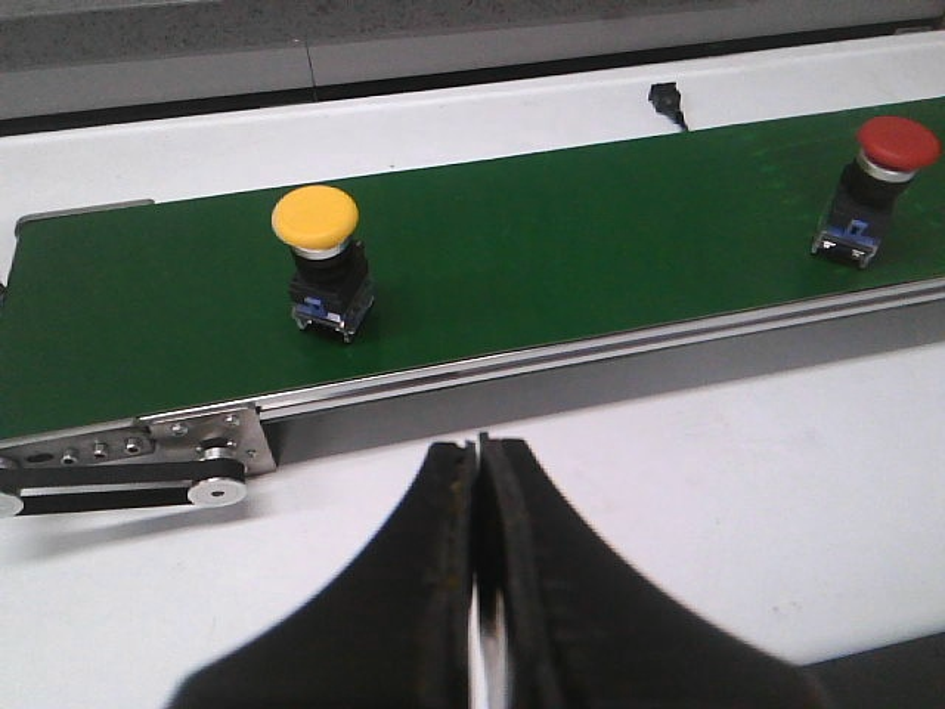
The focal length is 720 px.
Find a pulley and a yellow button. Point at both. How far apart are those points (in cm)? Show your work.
Pulley: pixel (223, 489), depth ≈ 35.8 cm
Yellow button: pixel (322, 265), depth ≈ 33.0 cm
Gap in the image plane ≈ 12.1 cm
Depth gap = 35.8 - 33.0 = 2.8 cm
Distance = sqrt(gap in the image plane^2 + depth gap^2) = sqrt(12.1^2 + 2.8^2) = 12.4 cm
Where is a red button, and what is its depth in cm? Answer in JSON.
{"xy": [879, 194], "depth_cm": 37.7}
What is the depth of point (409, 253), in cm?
41.2
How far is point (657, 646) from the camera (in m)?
0.06
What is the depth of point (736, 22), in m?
0.64
